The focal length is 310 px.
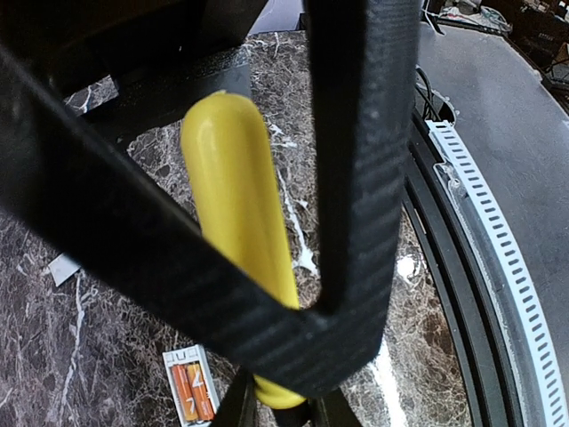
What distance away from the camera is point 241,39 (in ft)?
0.304

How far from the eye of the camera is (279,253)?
0.060 meters

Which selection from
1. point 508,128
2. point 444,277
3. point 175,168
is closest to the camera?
point 444,277

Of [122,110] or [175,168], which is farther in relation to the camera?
[175,168]

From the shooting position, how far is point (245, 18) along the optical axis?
78mm

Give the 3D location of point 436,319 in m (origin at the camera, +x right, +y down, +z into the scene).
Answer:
(0.141, 0.093, 0.234)

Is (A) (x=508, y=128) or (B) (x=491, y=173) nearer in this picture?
(B) (x=491, y=173)

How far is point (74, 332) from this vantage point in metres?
0.224

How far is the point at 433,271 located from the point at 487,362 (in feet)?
0.344

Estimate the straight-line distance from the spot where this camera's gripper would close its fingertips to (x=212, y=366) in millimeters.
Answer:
152

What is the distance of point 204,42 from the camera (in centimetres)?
8.2

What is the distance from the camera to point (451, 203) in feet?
0.961

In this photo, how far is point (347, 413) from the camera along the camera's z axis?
62 mm

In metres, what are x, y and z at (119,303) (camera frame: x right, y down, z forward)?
(-0.141, 0.080, 0.241)

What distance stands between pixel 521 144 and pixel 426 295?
0.310m

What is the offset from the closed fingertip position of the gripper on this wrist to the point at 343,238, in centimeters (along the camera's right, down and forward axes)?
(0.6, -5.1, -5.6)

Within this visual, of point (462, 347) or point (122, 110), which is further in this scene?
point (462, 347)

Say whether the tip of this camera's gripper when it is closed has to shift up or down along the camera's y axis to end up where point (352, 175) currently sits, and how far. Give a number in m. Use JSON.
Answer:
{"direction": "up", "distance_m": 0.058}

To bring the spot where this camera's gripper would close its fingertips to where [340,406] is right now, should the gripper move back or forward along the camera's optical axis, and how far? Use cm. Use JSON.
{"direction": "back", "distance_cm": 2.8}

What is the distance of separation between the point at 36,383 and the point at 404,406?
33.1 cm

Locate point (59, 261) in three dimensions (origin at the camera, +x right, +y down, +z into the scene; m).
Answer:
(-0.224, 0.047, 0.256)

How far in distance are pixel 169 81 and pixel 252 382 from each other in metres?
0.099

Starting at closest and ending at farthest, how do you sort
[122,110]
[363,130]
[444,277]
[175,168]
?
[363,130] → [122,110] → [444,277] → [175,168]

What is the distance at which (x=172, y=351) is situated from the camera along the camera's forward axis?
0.666 ft

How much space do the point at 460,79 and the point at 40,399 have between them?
0.705 m

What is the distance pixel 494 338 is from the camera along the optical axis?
221 millimetres

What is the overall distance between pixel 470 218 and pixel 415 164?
0.088 meters
